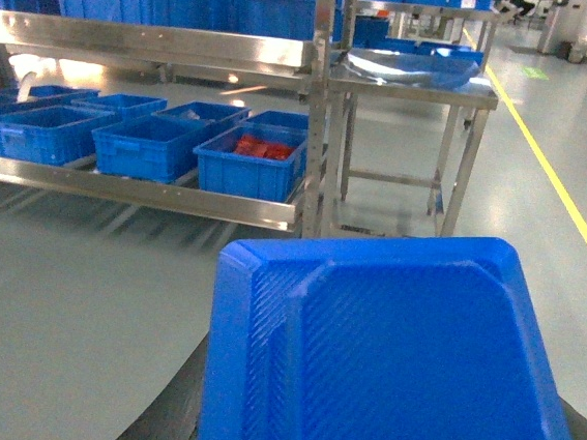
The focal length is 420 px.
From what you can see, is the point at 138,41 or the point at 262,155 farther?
the point at 262,155

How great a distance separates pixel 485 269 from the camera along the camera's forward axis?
6.6cm

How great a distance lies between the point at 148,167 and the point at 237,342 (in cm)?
165.4

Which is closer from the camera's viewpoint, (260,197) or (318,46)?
(318,46)

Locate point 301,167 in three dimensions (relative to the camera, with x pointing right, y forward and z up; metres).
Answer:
(0.034, 1.676, 0.211)

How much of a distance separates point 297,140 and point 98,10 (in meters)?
0.866

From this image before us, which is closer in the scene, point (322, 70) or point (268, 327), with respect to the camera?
point (268, 327)

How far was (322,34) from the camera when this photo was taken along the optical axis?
126.7 centimetres

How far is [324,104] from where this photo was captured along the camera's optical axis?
4.529 feet

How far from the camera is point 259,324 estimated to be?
2.89 inches

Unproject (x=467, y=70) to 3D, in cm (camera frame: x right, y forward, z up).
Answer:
(67.5, 159.6, 58.1)

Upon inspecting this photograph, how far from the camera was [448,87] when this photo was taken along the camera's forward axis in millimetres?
1354

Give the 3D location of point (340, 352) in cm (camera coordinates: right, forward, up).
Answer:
(0.7, 6.7, -2.1)

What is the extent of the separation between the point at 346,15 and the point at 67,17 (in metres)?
1.068

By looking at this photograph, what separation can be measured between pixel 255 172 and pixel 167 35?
0.503 metres

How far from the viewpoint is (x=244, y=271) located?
7.9cm

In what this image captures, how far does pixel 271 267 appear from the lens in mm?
77

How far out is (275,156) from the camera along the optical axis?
1774 millimetres

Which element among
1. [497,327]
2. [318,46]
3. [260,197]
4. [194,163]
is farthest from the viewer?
[194,163]

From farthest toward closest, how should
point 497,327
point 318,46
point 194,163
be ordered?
point 194,163 > point 318,46 > point 497,327

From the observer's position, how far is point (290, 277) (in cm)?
7.4

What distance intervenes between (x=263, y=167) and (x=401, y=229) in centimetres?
90.0

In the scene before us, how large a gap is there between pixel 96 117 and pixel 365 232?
130.2 centimetres
